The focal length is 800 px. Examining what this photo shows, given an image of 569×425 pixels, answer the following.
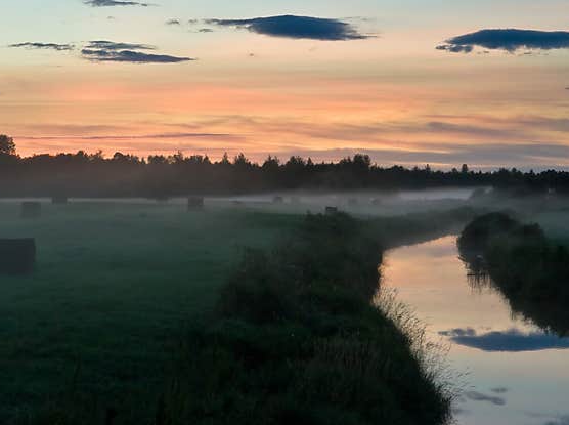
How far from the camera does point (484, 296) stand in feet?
135

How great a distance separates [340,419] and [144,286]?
14906 mm

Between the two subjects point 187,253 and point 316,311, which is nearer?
point 316,311

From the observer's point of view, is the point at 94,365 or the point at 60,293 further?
the point at 60,293

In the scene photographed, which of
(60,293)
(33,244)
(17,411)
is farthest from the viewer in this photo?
(33,244)

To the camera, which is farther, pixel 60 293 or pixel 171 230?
pixel 171 230

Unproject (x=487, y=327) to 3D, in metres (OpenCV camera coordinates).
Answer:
(8.31, 4.68, 32.93)

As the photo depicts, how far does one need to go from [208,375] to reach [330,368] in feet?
8.62

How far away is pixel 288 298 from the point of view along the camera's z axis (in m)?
24.4

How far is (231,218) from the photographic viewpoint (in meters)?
72.2

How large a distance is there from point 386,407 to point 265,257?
46.3ft

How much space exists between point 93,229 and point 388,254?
22984 millimetres

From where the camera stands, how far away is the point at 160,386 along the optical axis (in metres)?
16.2

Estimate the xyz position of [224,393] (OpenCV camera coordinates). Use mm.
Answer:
(-1157, 3506, 15802)

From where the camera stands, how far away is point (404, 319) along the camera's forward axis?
32431 mm

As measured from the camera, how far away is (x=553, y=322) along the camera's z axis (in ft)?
111

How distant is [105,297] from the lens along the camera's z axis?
25.8 metres

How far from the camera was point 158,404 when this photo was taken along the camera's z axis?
13943mm

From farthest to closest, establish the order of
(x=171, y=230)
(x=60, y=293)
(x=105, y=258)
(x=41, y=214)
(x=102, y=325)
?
(x=41, y=214), (x=171, y=230), (x=105, y=258), (x=60, y=293), (x=102, y=325)

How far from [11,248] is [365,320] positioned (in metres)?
14.6

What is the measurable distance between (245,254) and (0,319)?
552 inches

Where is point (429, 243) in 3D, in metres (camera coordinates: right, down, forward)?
(13.76, 2.92, 76.26)

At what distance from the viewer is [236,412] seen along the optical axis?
14.8 meters
